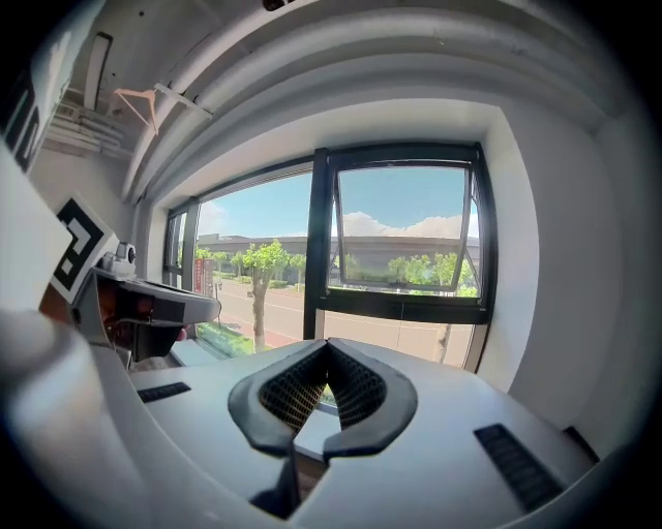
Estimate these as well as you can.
### In the actual world, the spot at pixel x=218, y=190 is how far from the spot at pixel x=361, y=186? Tell me briefly.
Just about 1.305 m.

### Of the two, the spot at pixel x=325, y=257 and the spot at pixel x=218, y=190, which is closest to the camera? Tell me briefly.
The spot at pixel x=325, y=257 is in front.

### The spot at pixel x=246, y=146 is how far from the camera? Tell me briefly.
Estimated at 0.739 m.

### Which one is more distant from the lens: the spot at pixel x=361, y=186 or the spot at pixel x=303, y=126? Tell me briefly.
The spot at pixel x=361, y=186, it's more distant.

### How far from the camera would you say the spot at pixel x=202, y=145 is? Tell me briefly.
The depth is 0.853 m.

